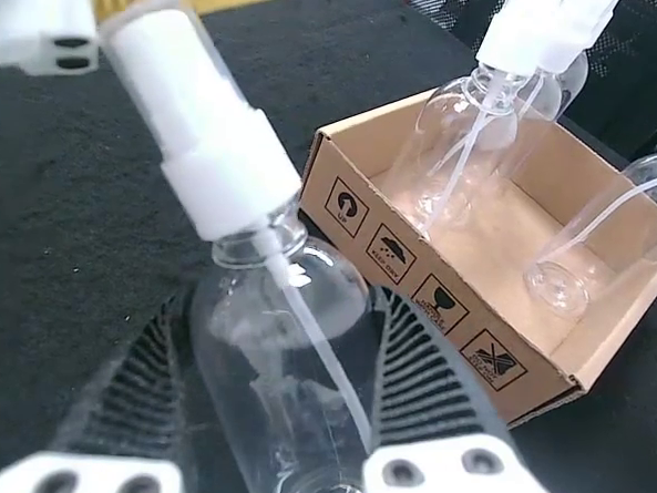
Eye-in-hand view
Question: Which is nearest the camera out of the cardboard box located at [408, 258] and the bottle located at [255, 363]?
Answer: bottle

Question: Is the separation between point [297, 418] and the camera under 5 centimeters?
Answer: No.

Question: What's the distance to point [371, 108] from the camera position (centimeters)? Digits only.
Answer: 34.9

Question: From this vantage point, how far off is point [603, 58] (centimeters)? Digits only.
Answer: 51.9

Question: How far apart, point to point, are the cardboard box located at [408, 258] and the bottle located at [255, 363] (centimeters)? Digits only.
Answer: 12.9

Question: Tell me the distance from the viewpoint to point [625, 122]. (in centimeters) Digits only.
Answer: 53.7

